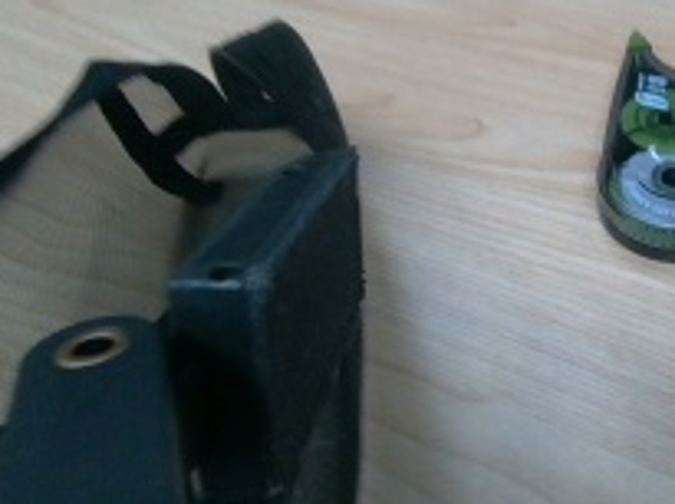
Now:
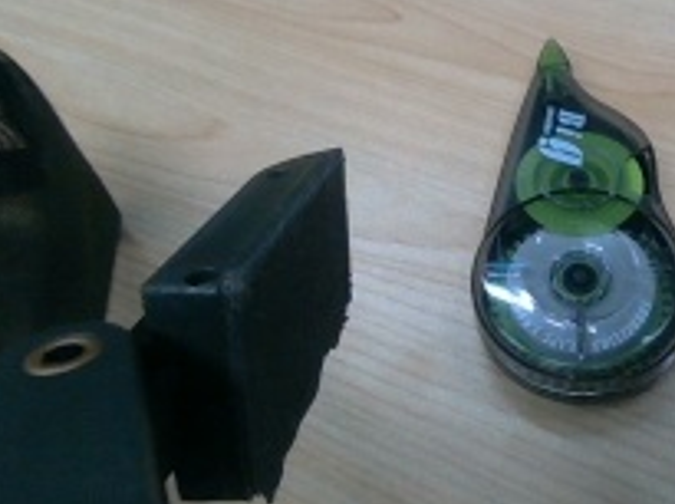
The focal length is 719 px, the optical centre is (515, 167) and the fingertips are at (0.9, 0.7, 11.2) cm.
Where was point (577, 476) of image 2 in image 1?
out of view
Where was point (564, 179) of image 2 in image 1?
[655, 118]
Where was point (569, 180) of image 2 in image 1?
[659, 118]
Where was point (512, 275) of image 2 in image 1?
[624, 177]
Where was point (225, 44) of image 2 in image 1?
[385, 44]
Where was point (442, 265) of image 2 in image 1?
[568, 181]
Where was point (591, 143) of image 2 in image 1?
[672, 95]
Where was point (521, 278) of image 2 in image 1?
[632, 178]
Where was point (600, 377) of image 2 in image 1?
out of view
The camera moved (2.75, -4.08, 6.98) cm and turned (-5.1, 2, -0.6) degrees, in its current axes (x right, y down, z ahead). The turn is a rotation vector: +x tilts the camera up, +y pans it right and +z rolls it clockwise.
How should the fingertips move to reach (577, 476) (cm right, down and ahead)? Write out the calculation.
Same point in image 1: out of view, so can't triangulate
Estimated depth ≈ 14.6 cm
Right of the camera = (x − centre x) × depth ÷ focal length = (577 − 515) × 14.6 ÷ 719 = 1.3 cm
Down from the camera = (y − centre y) × depth ÷ focal length = (476 − 167) × 14.6 ÷ 719 = 6.3 cm
From the fingertips = (right, down, depth) − fingertips = (1.3, 6.3, 14.6) − (0.9, 0.7, 11.2) = (0.4, 5.6, 3.4) cm
If I closed now, would that point be between the fingertips? no
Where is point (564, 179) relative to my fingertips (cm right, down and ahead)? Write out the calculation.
Same point in image 1: (655, 118)
Lens distortion: small
Corrected for the turn = (655, 118) rotated by (5.1, -2, 0.6) degrees = (631, 55)
Parallax in y = 55 − 179 = -124 px
Pixels from centre = 55 − 167 = -112 px
Depth = (focal length × move down − pixels from centre × move ahead) ÷ parallax = (719 × (-4.08) − (-112) × 6.98) ÷ (-124) = (-2933.52 − (-781.76)) ÷ (-124) = -2151.76 ÷ (-124) = 17.4 cm
Right of the camera = (x − centre x) × depth ÷ focal length = (564 − 515) × 17.4 ÷ 719 = 1.2 cm
Down from the camera = (y − centre y) × depth ÷ focal length = (179 − 167) × 17.4 ÷ 719 = 0.3 cm
From the fingertips = (right, down, depth) − fingertips = (1.2, 0.3, 17.4) − (0.9, 0.7, 11.2) = (0.3, -0.4, 6.2) cm
If I closed now, would that point be between the fingertips? no
